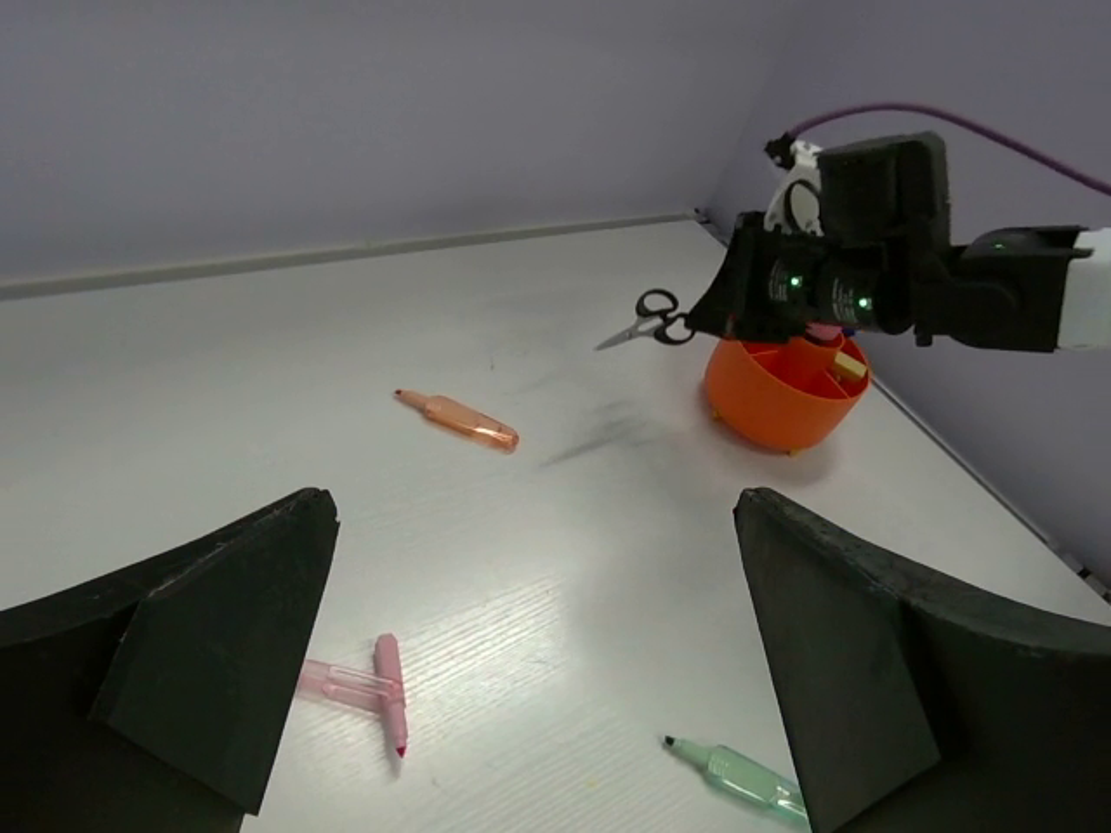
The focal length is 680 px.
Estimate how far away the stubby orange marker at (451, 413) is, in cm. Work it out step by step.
True span ≈ 11.6 cm
Edges: (398, 390), (516, 443)
Span in the image = √((516 − 398)² + (443 − 390)²) = 129 px
Distance = focal length × true span / span in the image = 680 × 11.6 / 129 = 61.1 cm
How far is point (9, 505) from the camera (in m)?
0.444
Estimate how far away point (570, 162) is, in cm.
83.4
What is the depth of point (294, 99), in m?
0.608
